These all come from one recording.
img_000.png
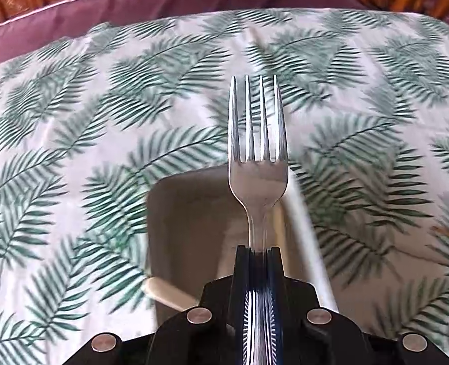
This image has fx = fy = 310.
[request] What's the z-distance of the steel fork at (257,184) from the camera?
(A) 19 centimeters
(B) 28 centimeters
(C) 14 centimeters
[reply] (C)
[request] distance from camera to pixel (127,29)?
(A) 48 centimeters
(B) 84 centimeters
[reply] (A)
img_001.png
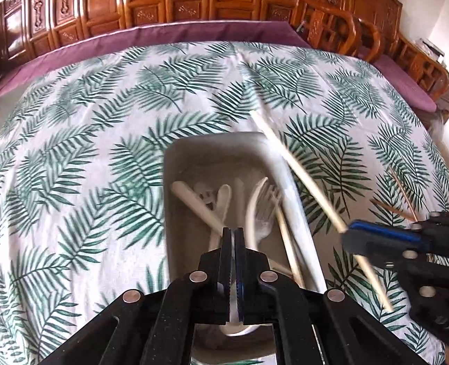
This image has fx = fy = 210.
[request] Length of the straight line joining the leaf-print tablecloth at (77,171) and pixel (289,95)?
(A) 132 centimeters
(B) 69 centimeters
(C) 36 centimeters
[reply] (C)
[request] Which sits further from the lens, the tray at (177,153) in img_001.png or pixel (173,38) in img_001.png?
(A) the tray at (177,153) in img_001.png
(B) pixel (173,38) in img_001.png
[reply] (B)
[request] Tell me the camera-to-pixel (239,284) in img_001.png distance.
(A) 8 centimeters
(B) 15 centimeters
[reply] (A)
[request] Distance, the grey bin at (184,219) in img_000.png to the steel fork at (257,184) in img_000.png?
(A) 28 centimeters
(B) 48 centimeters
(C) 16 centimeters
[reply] (C)
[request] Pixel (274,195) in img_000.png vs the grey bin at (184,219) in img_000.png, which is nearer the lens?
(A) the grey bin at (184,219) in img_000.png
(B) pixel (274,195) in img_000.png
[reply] (B)
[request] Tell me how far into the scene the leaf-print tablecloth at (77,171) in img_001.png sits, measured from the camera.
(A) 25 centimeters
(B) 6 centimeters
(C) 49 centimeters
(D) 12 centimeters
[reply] (A)
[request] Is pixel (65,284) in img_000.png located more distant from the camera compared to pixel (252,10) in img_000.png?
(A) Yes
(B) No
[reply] (B)
